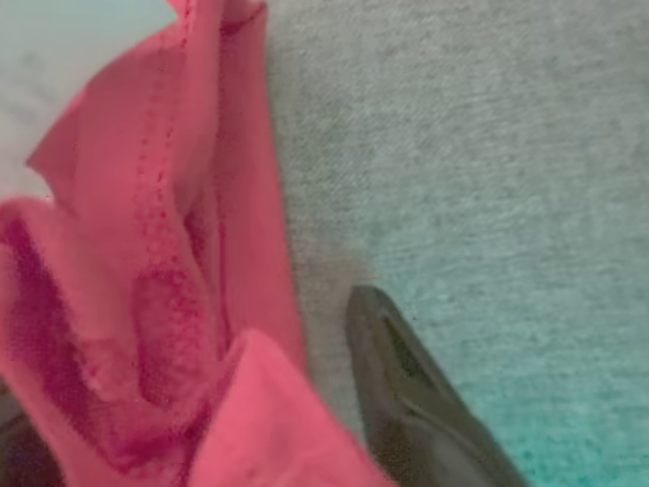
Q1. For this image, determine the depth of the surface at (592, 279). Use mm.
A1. 101 millimetres.

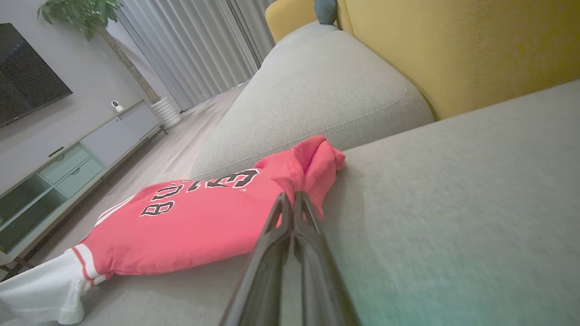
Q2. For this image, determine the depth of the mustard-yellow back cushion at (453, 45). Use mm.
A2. 307 millimetres.

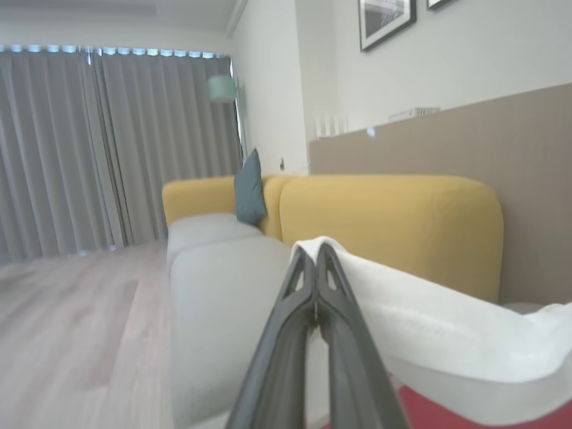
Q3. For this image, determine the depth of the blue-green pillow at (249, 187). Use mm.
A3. 1970 millimetres.

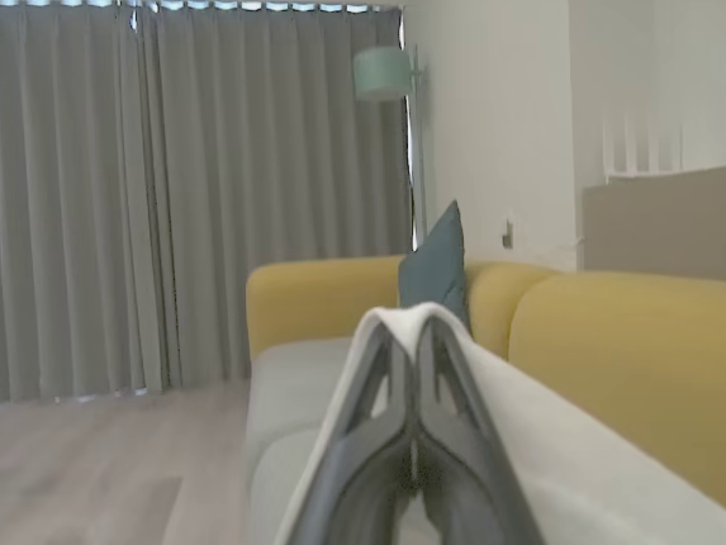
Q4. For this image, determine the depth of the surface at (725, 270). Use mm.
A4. 1157 millimetres.

